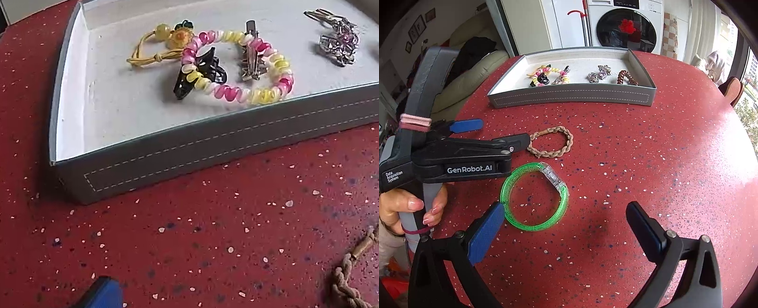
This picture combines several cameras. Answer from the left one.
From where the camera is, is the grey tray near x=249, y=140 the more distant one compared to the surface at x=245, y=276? Yes
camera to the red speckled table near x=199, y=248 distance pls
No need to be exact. Approx. 14 cm
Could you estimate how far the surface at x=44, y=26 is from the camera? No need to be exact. Approx. 34 cm
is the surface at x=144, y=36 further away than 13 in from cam No
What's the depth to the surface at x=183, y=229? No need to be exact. Approx. 14 cm
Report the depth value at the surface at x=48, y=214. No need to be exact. Approx. 16 cm
